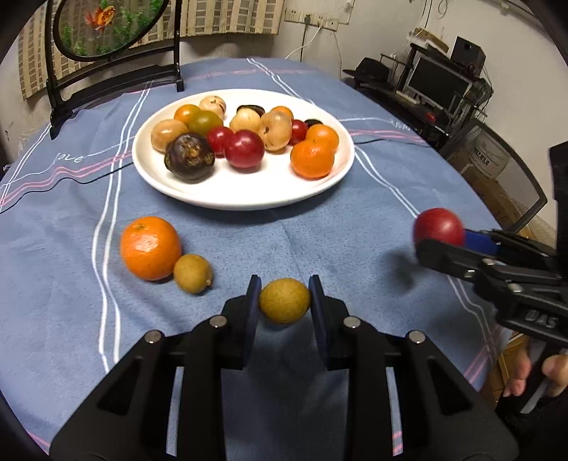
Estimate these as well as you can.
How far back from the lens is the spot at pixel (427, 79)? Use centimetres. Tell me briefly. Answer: The distance from the camera to the spot at pixel (427, 79) is 94.6 centimetres.
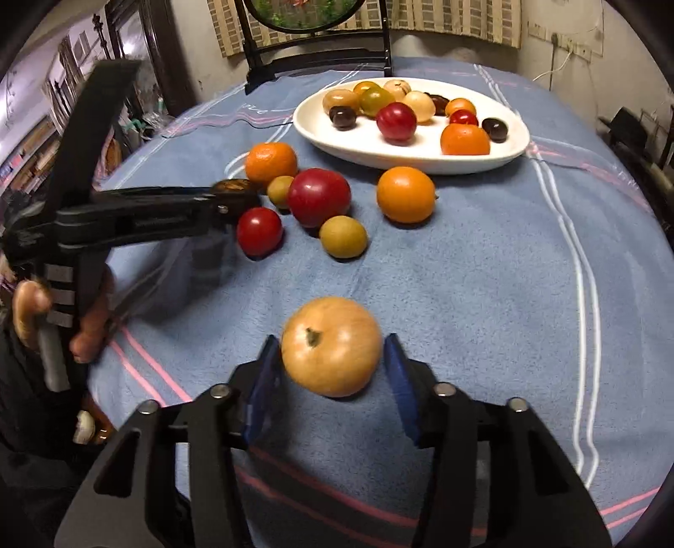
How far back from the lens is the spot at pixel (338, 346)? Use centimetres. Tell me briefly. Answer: The distance from the camera to the spot at pixel (338, 346) is 9.6 centimetres.
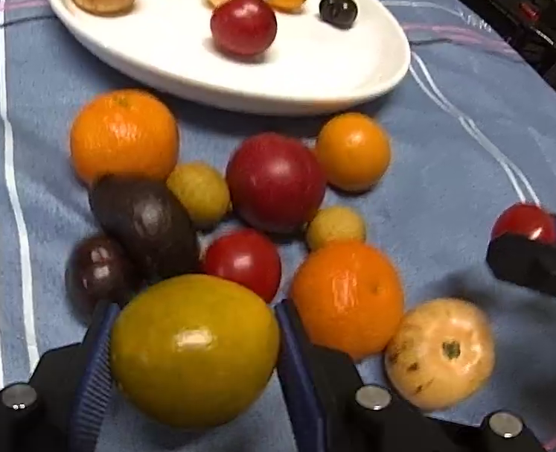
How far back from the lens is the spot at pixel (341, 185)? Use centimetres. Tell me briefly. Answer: The distance from the camera to the spot at pixel (341, 185) is 22.4 centimetres.
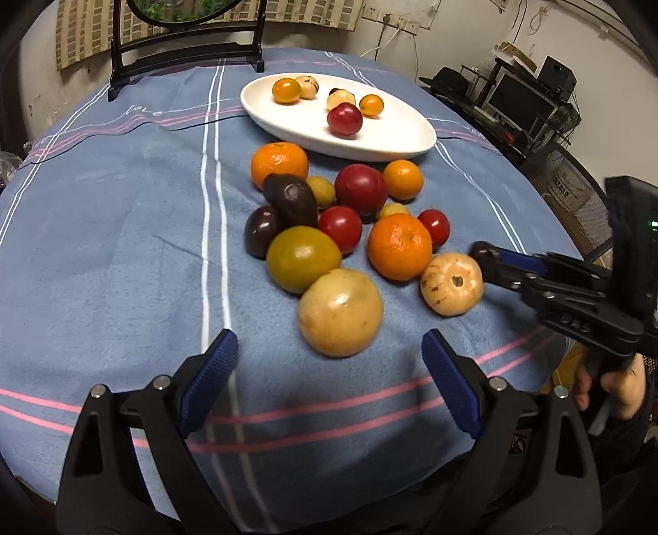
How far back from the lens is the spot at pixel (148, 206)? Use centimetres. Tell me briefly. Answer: The distance from the camera to the spot at pixel (148, 206) is 16.2 centimetres.
